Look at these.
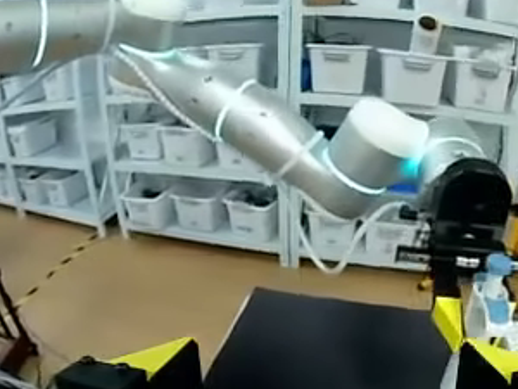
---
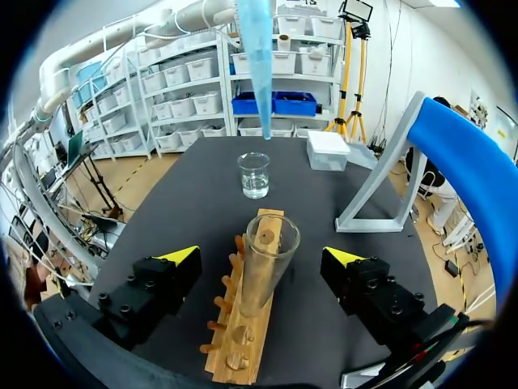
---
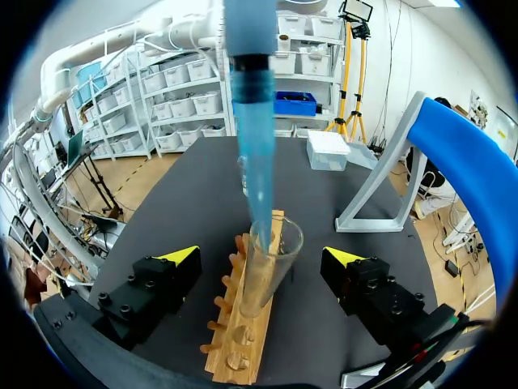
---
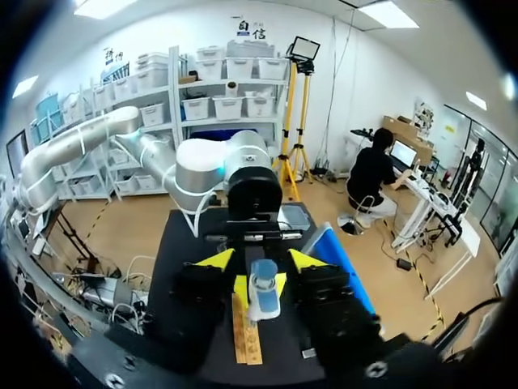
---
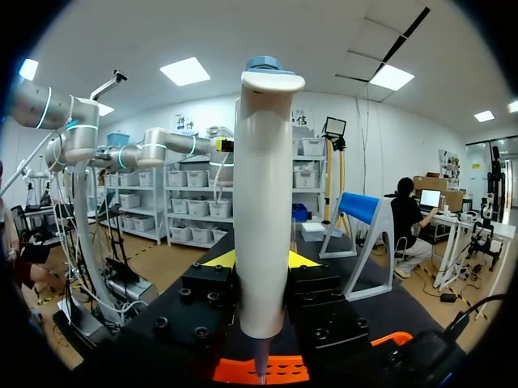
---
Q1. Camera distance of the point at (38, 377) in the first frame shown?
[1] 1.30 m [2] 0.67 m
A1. 1

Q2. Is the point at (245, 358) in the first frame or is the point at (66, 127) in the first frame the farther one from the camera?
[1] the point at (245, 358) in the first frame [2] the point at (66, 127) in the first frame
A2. 2

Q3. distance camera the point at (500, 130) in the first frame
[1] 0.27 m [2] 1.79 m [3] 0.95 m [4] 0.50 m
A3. 2

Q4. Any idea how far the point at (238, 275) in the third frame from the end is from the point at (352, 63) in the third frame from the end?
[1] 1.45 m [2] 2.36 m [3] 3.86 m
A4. 2

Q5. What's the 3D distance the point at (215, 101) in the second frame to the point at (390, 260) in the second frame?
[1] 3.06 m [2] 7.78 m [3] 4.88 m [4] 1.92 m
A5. 4

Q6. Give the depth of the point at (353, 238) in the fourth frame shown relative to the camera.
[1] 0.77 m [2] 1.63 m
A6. 2

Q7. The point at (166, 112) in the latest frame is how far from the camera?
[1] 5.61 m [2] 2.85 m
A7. 2

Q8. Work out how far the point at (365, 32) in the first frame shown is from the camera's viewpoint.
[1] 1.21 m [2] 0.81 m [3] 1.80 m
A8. 3

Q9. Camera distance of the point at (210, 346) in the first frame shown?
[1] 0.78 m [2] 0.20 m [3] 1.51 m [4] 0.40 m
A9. 3

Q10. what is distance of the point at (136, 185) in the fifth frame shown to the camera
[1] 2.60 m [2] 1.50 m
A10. 1

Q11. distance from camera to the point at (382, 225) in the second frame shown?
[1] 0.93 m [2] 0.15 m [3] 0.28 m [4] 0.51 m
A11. 3

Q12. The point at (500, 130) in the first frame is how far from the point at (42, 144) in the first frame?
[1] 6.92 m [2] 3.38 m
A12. 2

